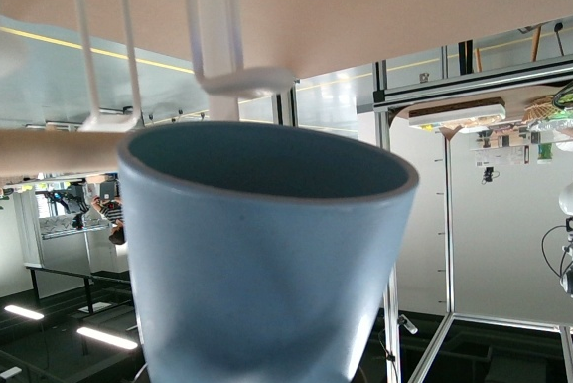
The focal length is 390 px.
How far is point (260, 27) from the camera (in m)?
0.481
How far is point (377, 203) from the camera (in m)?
0.077
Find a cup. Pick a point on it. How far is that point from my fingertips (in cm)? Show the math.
Where the fingertips would meet: pixel (255, 367), depth ≈ 16.4 cm
Cup: pixel (266, 228), depth ≈ 7.3 cm
Forward = object depth − fingertip depth = 7.3 − 16.4 = -9.1 cm
Right of the fingertips ≈ 0.8 cm
Down from the fingertips ≈ -6.1 cm
Straight-line distance = √(forward² + right² + down²) = √((-9.1)² + 0.8² + (-6.1)²) = 11.0 cm
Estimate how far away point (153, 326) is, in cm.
9.5
